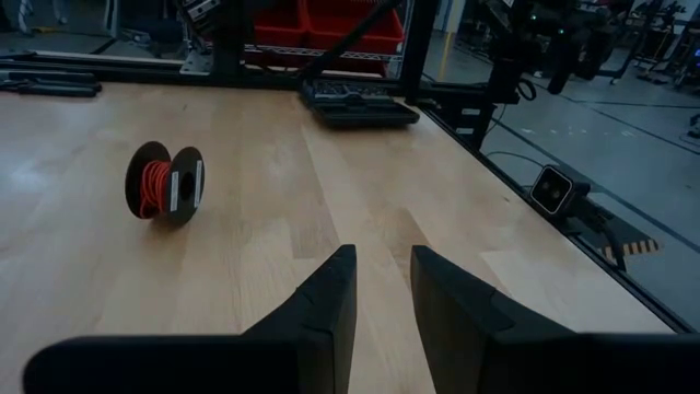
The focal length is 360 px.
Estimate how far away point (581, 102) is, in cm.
431.6
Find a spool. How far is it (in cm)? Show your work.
Pixel: (183, 182)
Opposite edges: (126, 177), (202, 189)
Apparent size = sqrt((202 - 126)^2 + (189 - 177)^2) = 77 px
True size ≈ 6.0 cm
Depth = focal length * true size / apparent size = 360 * 6.0 / 77 = 28.1 cm
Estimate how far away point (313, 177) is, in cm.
41.5
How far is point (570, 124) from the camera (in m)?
3.56
